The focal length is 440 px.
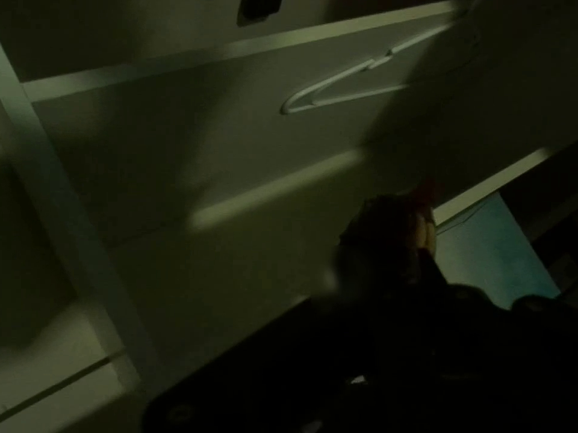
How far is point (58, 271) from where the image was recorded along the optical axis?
0.627 m

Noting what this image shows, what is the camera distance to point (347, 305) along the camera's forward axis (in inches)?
5.01

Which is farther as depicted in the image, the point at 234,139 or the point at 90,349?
the point at 90,349

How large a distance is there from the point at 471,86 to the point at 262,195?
451 mm

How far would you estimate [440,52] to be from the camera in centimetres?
55.9

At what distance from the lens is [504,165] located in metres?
0.813

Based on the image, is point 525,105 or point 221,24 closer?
point 221,24

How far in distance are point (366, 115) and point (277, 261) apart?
27.0 cm

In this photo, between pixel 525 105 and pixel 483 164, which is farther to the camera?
pixel 483 164

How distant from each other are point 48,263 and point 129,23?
0.335 meters

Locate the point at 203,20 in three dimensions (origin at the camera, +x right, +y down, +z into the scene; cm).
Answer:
(-10.8, -25.2, 58.1)

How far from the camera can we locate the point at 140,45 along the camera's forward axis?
1.870 ft

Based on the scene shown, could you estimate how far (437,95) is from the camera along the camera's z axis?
769 millimetres

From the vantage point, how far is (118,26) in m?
0.524

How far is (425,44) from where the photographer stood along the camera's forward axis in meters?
0.503

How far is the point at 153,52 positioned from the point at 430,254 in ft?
1.786

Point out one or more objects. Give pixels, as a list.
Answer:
- packet (425, 232)

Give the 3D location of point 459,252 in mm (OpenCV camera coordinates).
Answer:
(142, 30, 359)
